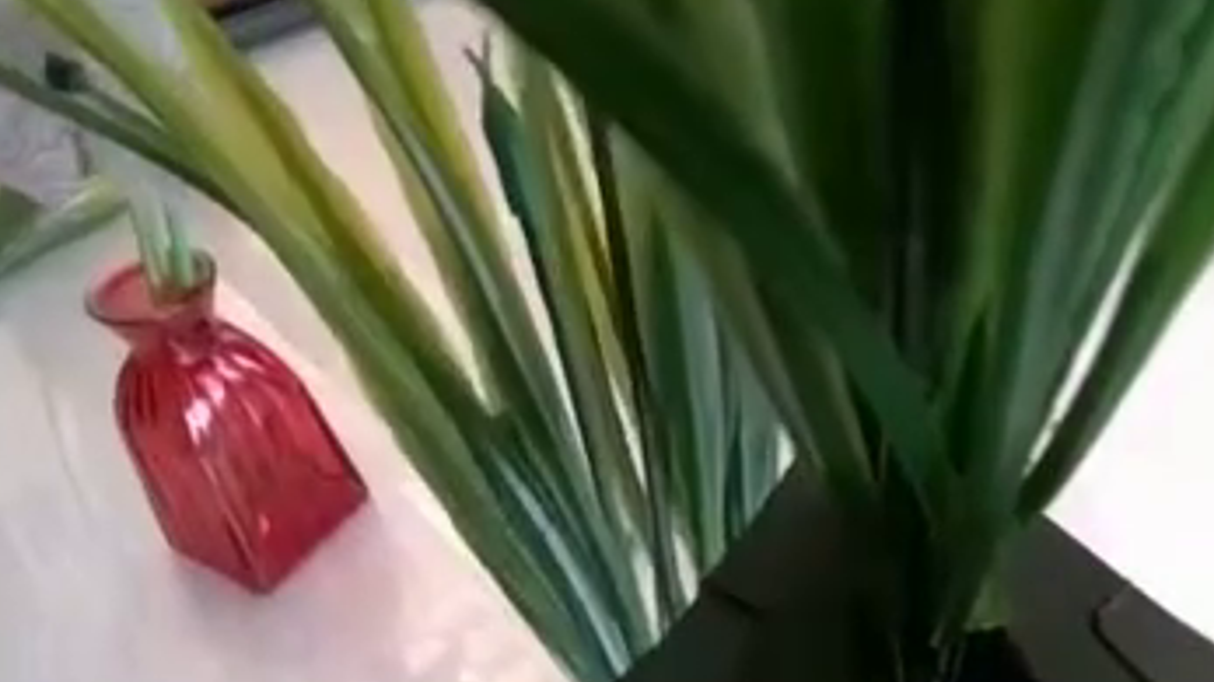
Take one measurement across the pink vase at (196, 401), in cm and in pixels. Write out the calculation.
True span ≈ 11.6 cm
Edge pixels: (115, 271), (299, 565)
Span in pixels = √((299 - 115)² + (565 - 271)²) = 347 px
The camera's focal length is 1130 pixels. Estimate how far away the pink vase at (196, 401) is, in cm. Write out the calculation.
Distance from the camera = focal length · true span / span in pixels = 1130 · 11.6 / 347 = 37.8 cm
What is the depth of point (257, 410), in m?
0.36
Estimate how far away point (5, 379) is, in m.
0.51
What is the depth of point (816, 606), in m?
0.07
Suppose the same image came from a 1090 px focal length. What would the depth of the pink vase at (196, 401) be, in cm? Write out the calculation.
Distance from the camera = focal length · true span / span in pixels = 1090 · 11.6 / 347 = 36.4 cm
